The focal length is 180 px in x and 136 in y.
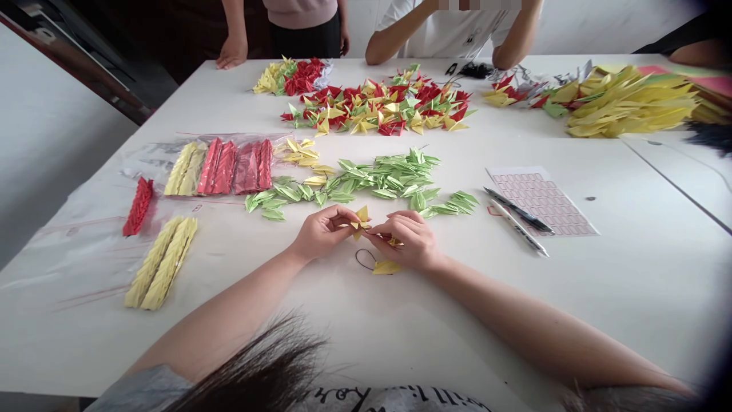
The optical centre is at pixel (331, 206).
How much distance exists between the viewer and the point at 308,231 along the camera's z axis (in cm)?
25.8

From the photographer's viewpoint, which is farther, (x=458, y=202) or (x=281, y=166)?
(x=281, y=166)

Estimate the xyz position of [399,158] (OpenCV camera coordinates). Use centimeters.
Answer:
(13.6, -12.7, 36.0)

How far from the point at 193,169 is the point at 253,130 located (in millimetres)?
201

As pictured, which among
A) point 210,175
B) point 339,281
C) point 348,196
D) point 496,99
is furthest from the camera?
point 496,99

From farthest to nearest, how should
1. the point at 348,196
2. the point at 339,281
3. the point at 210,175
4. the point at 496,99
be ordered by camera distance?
the point at 496,99 → the point at 210,175 → the point at 348,196 → the point at 339,281

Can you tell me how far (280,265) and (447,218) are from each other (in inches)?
12.20

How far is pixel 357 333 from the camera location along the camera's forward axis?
0.239 m

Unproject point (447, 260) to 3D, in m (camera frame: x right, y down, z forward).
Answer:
(0.158, 0.097, 0.246)

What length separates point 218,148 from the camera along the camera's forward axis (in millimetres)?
393

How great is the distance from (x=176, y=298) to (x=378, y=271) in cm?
31.7

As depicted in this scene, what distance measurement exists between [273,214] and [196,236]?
151 mm

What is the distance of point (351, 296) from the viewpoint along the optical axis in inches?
10.47

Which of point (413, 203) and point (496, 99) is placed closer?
point (413, 203)

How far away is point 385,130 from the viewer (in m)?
0.458

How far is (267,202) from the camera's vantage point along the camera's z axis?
1.150 ft

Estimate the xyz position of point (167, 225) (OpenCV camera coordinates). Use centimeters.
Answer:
(-29.1, 4.5, 31.9)

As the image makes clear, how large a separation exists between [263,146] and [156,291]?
0.383m

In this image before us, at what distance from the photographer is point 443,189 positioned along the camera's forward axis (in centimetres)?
35.9

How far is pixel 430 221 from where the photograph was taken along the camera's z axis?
0.341 metres

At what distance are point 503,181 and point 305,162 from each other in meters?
0.420

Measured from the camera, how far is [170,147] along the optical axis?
41.7 centimetres

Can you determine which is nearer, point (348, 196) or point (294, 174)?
point (348, 196)
